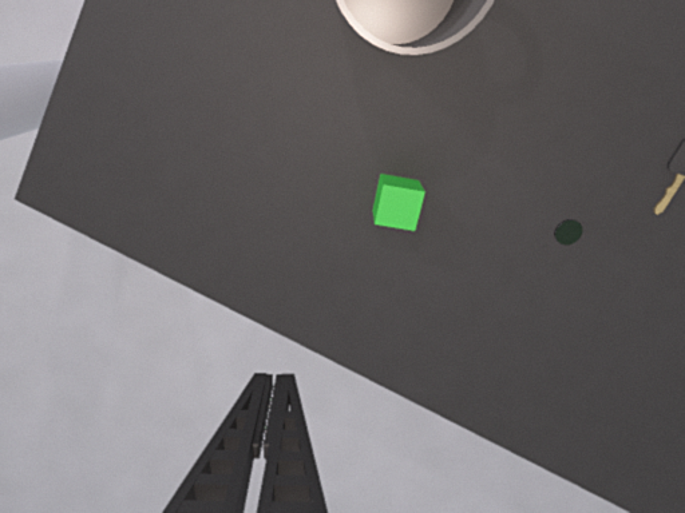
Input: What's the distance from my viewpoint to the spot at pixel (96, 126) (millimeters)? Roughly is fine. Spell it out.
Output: Three hundred forty millimetres
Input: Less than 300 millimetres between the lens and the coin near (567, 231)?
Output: No
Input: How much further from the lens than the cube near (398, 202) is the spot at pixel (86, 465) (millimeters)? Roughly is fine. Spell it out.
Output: One thousand one hundred seventy-one millimetres
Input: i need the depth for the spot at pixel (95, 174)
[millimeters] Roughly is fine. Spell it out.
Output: Three hundred fifty-five millimetres
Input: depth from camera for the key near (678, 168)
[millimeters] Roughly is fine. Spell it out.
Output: Three hundred forty-eight millimetres
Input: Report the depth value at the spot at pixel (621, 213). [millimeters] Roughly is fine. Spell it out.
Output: Three hundred sixty-five millimetres
